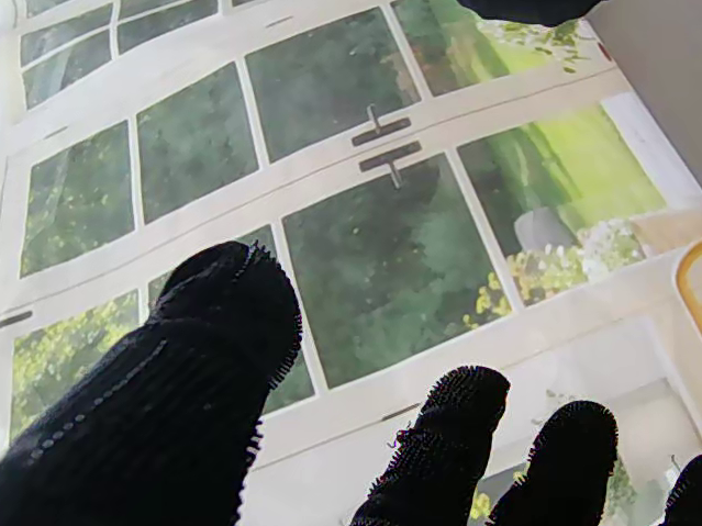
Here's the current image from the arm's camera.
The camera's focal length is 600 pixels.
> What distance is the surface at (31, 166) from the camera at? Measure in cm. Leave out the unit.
89.0
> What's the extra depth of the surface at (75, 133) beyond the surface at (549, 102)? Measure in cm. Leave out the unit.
25.8
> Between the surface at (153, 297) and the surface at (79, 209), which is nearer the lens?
surface at (153, 297)
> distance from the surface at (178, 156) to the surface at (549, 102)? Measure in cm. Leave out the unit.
45.0
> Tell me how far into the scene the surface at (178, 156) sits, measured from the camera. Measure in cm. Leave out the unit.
78.5
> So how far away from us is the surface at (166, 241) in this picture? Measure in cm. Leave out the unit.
73.4
